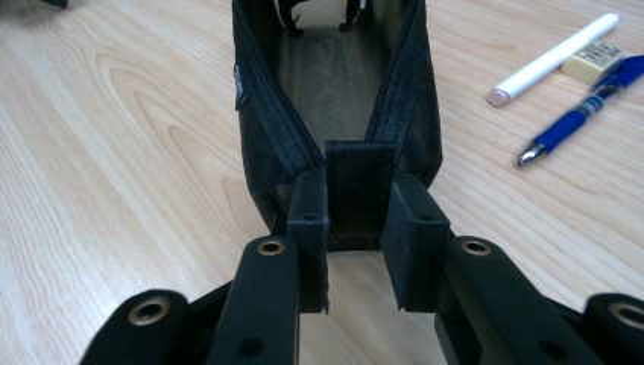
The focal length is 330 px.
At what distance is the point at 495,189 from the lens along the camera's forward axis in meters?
0.173

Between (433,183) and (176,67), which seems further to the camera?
(176,67)

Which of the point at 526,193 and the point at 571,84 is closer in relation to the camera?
the point at 526,193

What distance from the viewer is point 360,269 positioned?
150 mm

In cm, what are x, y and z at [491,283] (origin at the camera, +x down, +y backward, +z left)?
(1.9, -6.0, -3.1)

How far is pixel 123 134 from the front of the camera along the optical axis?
207mm

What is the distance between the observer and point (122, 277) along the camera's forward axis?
152mm

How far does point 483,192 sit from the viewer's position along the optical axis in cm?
17.2

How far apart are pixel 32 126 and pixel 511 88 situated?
307 mm

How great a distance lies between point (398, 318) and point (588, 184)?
12.7 centimetres

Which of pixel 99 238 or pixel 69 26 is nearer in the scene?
pixel 99 238

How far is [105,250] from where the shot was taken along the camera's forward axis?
0.161 m

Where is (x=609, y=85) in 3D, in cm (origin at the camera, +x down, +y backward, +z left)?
(-6.0, -20.4, -17.9)

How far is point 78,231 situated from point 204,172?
0.068m

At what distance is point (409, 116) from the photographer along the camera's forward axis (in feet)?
0.342

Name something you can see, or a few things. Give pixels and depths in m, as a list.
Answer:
- small eraser (590, 61): 0.213 m
- white pen (555, 58): 0.221 m
- blue pen (585, 114): 0.191 m

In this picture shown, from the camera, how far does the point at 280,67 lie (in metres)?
0.240

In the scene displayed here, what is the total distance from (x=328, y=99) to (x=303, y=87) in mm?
22
